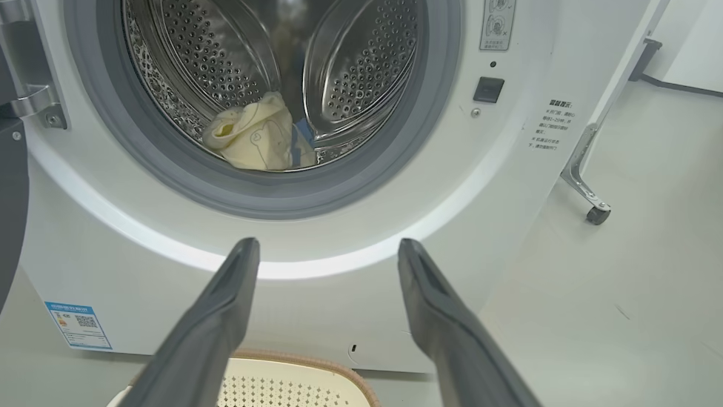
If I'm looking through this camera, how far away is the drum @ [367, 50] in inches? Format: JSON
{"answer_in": 14.4}
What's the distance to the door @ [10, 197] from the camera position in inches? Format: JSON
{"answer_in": 10.4}
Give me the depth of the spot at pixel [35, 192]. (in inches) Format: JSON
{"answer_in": 13.0}
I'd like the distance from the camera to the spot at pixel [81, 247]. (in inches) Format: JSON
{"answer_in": 14.7}
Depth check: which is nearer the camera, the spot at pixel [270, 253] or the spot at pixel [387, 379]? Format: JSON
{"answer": "spot at pixel [270, 253]"}
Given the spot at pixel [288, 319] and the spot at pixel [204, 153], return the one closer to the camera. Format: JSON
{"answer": "spot at pixel [204, 153]"}
